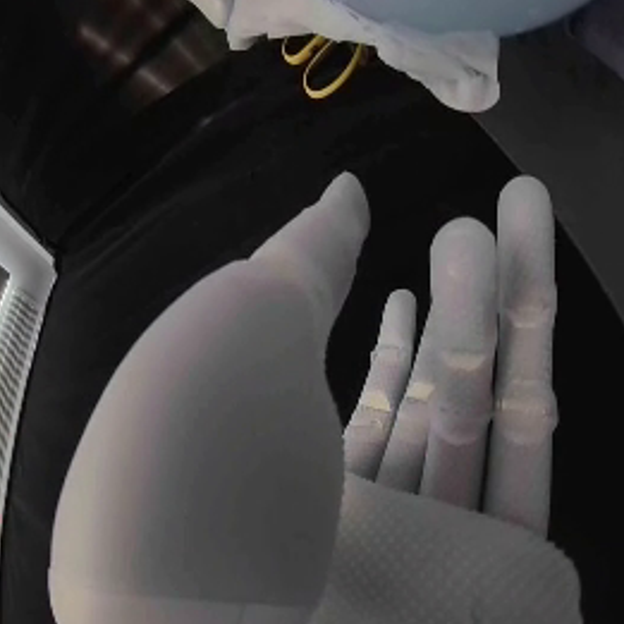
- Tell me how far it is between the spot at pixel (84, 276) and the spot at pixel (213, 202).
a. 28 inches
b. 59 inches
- a
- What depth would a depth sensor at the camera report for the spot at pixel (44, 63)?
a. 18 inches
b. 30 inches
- b
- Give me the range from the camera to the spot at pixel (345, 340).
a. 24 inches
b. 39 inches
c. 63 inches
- a
